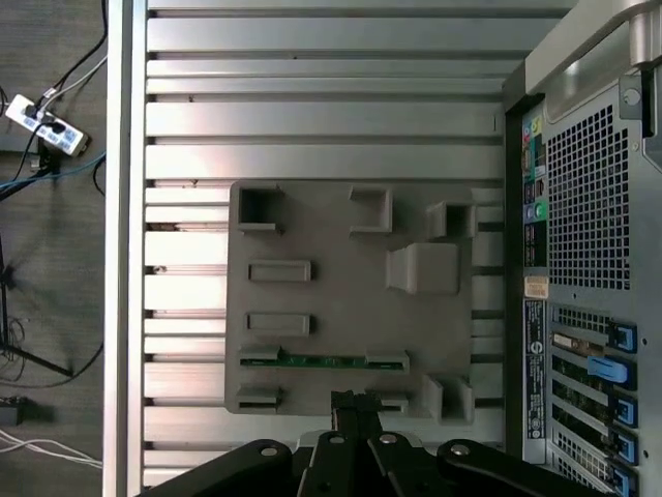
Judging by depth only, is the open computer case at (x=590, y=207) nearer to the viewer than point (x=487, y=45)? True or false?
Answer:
True
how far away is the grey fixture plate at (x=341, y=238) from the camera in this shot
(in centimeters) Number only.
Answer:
36.4
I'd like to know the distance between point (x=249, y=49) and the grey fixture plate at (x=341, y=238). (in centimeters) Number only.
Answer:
19.5
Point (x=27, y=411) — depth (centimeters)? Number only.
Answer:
119.3
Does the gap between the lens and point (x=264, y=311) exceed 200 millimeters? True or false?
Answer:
True
